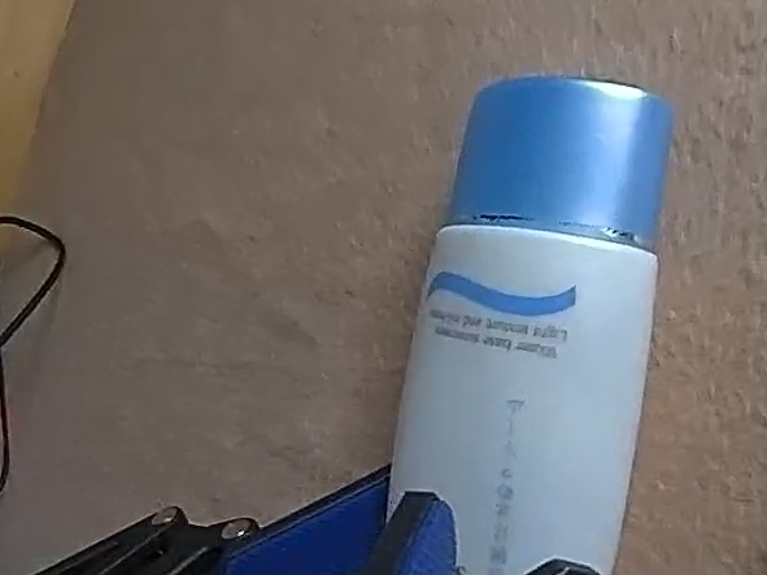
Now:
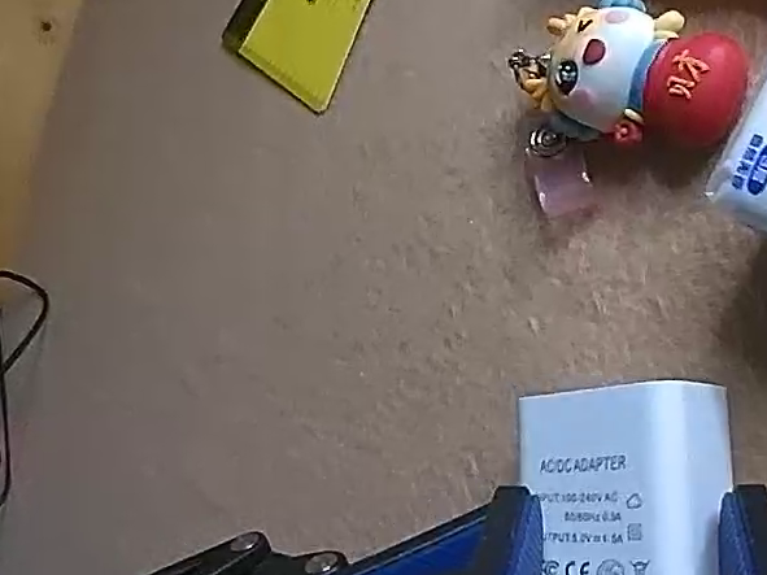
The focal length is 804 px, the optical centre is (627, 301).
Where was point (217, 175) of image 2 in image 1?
[340, 74]
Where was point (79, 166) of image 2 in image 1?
[110, 91]
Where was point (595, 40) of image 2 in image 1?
out of view
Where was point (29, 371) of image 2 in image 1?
[36, 335]
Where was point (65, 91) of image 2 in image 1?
[85, 16]
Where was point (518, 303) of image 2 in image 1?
out of view
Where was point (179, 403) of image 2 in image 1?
[285, 356]
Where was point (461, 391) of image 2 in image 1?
out of view
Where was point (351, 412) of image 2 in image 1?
hidden
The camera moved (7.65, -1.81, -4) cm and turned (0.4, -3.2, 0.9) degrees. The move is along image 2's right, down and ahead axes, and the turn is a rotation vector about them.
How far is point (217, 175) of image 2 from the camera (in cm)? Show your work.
Match in image 1: (340, 74)
Lens distortion: too large to triangulate
Depth by eye ≈ 26.3 cm
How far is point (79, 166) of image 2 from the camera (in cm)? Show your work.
Match in image 1: (110, 91)
Lens distortion: too large to triangulate
Depth by eye ≈ 36.5 cm
